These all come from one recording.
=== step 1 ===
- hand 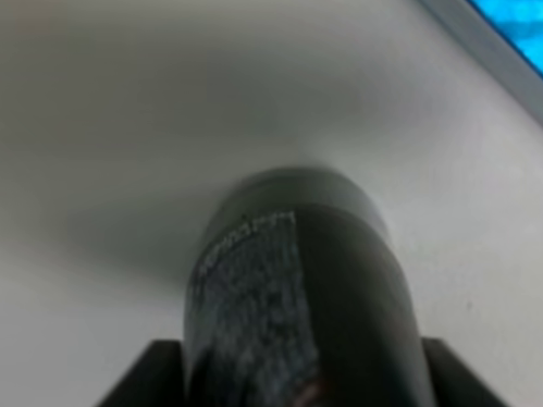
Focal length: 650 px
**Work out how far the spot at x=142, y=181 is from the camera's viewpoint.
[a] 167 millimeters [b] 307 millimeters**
[a] 167 millimeters

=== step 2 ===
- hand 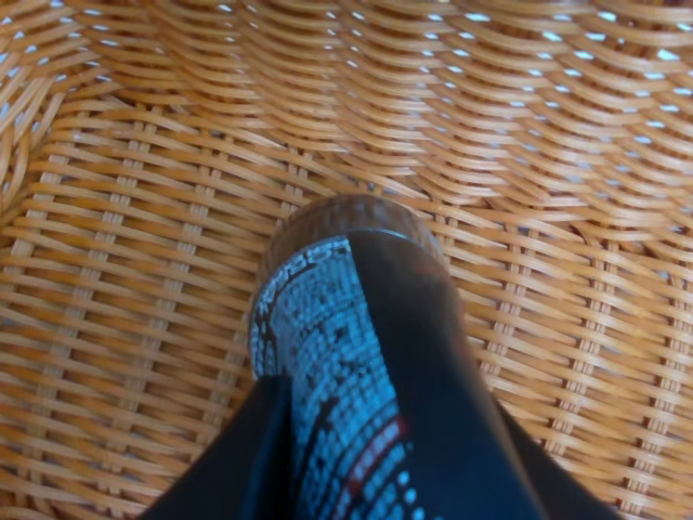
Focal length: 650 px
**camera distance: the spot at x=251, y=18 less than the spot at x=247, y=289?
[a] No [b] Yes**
[b] Yes

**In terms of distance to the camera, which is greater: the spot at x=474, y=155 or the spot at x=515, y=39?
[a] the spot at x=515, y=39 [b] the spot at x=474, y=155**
[b] the spot at x=474, y=155

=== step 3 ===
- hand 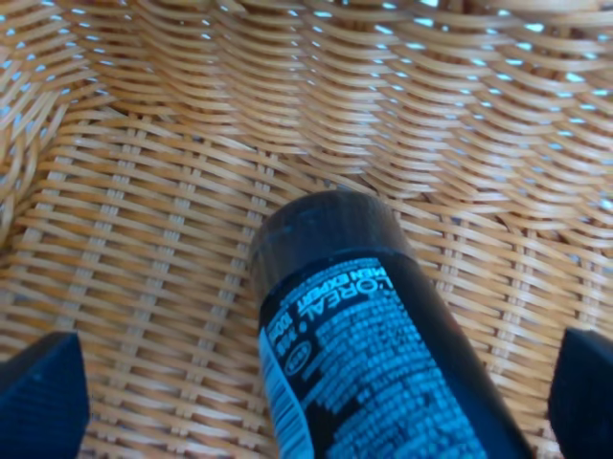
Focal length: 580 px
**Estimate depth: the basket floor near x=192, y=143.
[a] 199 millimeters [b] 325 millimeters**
[a] 199 millimeters

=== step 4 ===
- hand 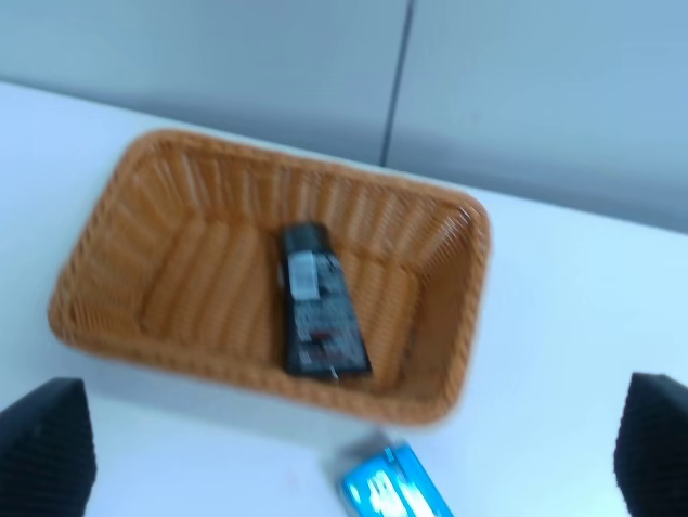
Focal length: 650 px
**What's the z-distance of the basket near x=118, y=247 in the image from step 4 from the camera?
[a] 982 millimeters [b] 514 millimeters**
[b] 514 millimeters

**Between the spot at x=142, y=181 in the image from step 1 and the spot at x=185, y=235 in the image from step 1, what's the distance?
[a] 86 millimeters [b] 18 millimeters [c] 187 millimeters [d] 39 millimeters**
[b] 18 millimeters

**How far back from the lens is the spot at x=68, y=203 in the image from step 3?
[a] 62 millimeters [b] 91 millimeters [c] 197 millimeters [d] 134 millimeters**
[c] 197 millimeters

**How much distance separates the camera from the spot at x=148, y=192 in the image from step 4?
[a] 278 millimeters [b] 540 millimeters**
[b] 540 millimeters

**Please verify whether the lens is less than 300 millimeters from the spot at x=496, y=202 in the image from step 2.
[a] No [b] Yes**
[b] Yes

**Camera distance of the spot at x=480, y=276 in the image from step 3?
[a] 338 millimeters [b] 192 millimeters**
[b] 192 millimeters

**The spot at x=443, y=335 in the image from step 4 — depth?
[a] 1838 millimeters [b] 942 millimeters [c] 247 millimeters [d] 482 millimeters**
[d] 482 millimeters

